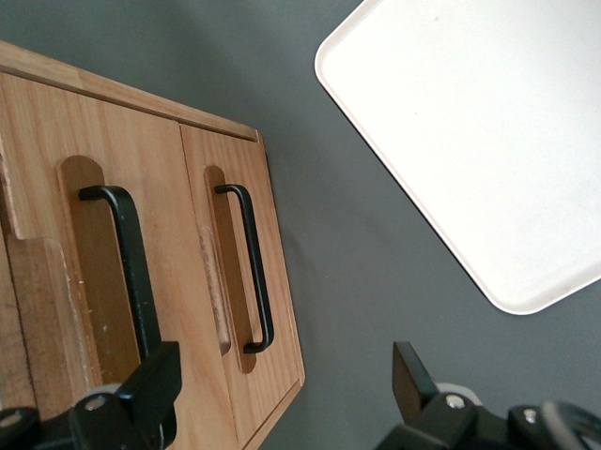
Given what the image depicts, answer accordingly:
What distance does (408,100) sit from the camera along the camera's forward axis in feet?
1.342

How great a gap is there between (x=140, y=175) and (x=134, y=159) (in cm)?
1.2

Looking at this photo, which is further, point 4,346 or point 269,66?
point 269,66

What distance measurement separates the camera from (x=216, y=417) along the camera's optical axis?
306 millimetres

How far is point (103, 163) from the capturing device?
241mm

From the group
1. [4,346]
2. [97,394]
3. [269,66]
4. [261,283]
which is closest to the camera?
[97,394]

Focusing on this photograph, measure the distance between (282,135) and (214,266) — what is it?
0.210m

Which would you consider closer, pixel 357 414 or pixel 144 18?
pixel 357 414

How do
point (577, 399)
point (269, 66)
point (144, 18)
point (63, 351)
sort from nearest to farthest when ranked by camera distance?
point (63, 351)
point (577, 399)
point (269, 66)
point (144, 18)

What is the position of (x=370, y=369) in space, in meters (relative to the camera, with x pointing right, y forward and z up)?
(0.083, 0.460, -0.185)

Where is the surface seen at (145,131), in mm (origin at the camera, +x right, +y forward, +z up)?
(-125, 281, 73)

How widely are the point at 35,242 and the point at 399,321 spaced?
1.227 ft

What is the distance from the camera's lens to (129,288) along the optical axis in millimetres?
207

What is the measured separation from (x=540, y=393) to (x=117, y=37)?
74.0 cm

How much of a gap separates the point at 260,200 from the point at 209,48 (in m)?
0.233

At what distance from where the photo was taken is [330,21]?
0.432m

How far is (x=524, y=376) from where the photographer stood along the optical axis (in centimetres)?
39.5

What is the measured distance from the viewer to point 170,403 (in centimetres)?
13.2

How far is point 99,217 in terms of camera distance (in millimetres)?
226

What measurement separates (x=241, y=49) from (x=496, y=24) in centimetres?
30.3

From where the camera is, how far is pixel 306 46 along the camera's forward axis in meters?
0.446

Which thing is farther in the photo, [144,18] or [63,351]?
[144,18]

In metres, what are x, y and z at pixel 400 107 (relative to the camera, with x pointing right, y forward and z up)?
(0.109, 0.412, 0.135)
